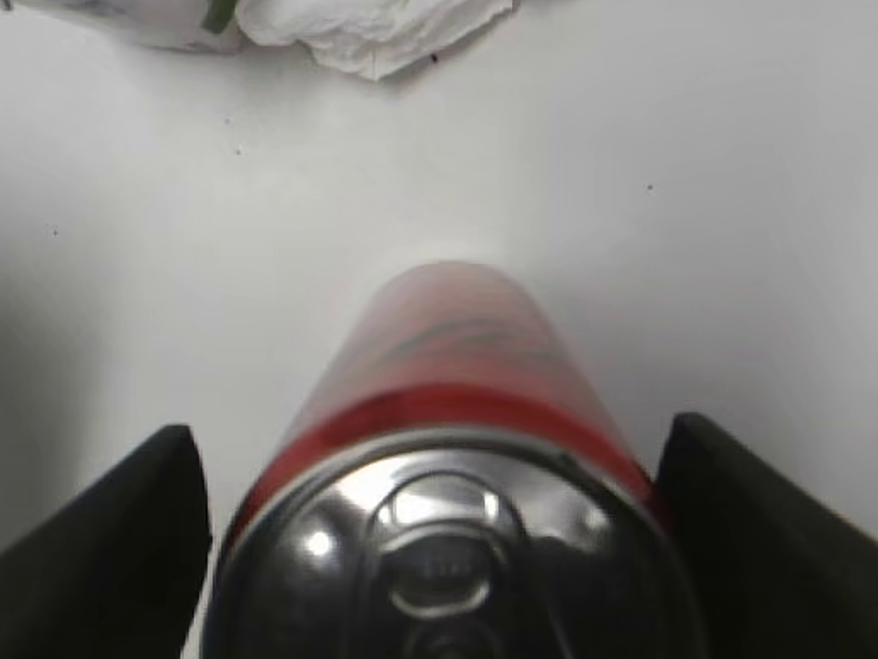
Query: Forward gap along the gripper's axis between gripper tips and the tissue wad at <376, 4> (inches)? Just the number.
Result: 3.9
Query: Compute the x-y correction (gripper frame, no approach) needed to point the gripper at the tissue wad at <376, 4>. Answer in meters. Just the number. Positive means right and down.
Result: [-0.011, -0.059]
